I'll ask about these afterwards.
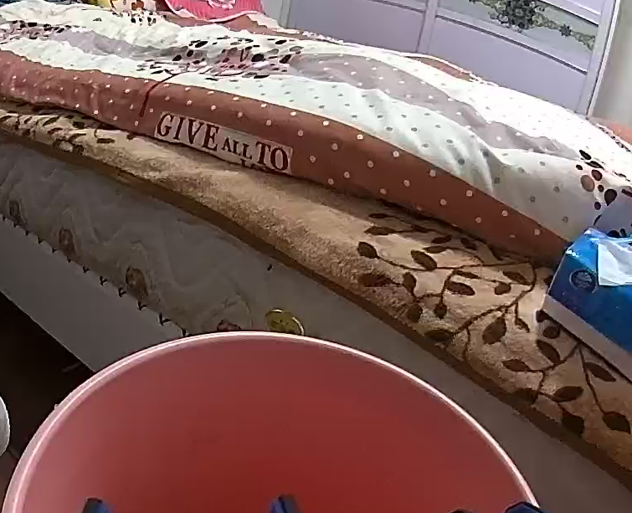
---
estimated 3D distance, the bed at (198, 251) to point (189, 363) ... 33.4 cm.
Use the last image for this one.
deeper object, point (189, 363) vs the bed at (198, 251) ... The bed at (198, 251).
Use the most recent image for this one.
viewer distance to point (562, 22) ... 214.7 cm.
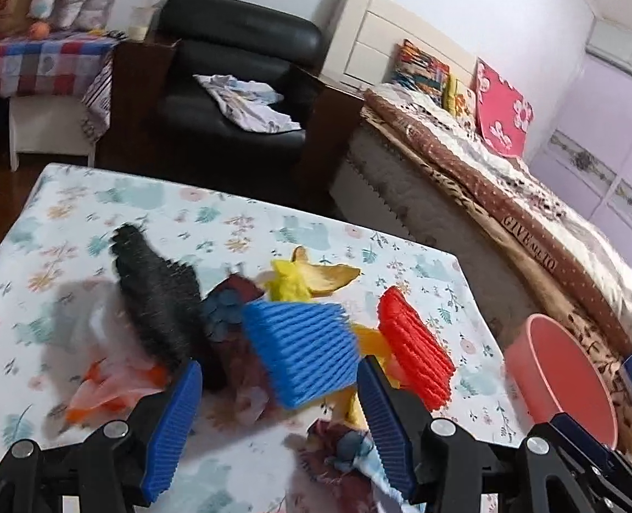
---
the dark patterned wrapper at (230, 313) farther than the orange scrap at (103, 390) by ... 5.3 cm.
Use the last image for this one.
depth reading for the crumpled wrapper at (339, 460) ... 16.3 cm.
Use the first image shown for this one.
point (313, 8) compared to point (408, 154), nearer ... Point (408, 154).
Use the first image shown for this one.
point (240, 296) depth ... 54.2 cm.
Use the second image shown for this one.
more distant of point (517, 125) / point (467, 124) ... Point (517, 125).
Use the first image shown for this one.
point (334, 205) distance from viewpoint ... 50.9 cm.
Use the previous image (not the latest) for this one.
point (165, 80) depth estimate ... 63.8 cm.
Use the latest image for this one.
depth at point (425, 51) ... 167.9 cm.
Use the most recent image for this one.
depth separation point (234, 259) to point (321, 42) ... 123.8 cm.
